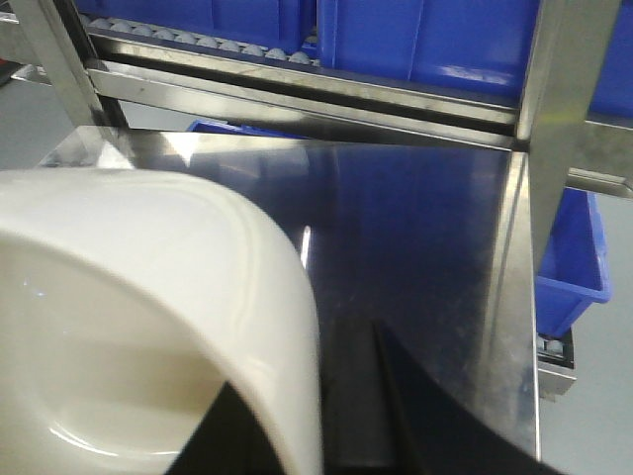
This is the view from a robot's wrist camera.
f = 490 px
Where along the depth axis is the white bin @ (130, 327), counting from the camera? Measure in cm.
14.9 centimetres
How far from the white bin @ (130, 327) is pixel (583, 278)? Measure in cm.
112.5 centimetres
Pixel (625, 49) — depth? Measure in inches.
21.4 inches
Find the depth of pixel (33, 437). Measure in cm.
15.2 centimetres
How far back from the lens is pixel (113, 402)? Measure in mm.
155 millimetres
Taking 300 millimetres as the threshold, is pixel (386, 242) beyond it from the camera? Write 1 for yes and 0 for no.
1
